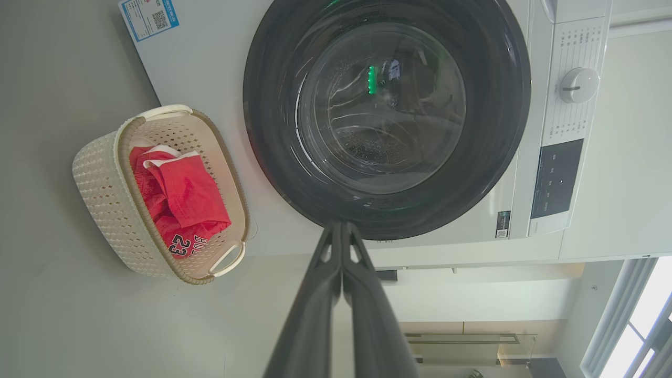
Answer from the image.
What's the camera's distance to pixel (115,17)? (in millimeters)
approximately 432 millimetres

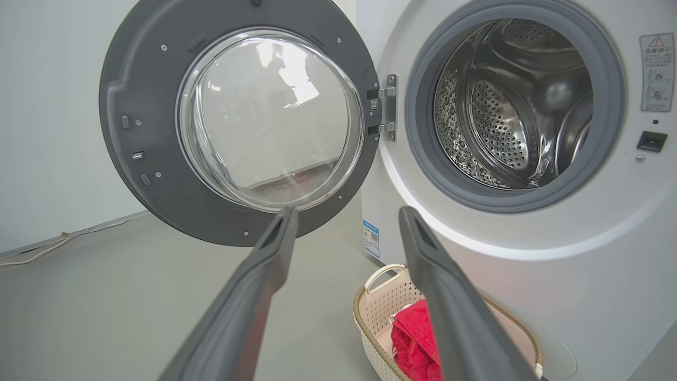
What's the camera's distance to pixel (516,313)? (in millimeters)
approximately 443 millimetres

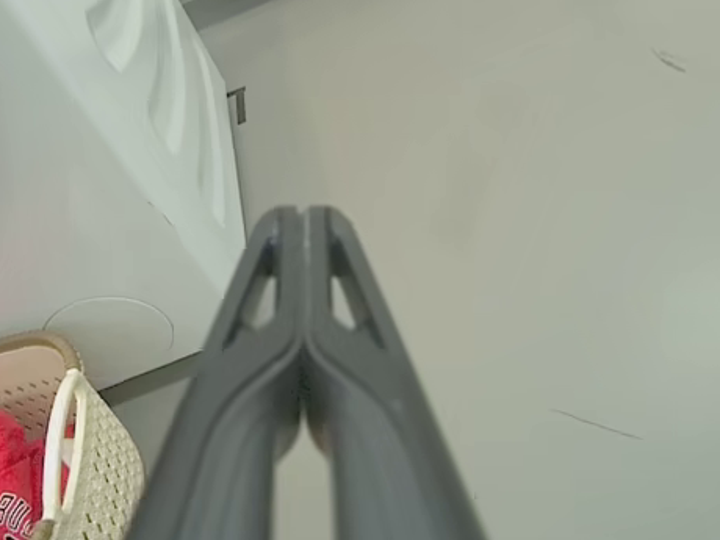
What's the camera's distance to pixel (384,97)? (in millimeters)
approximately 854 millimetres

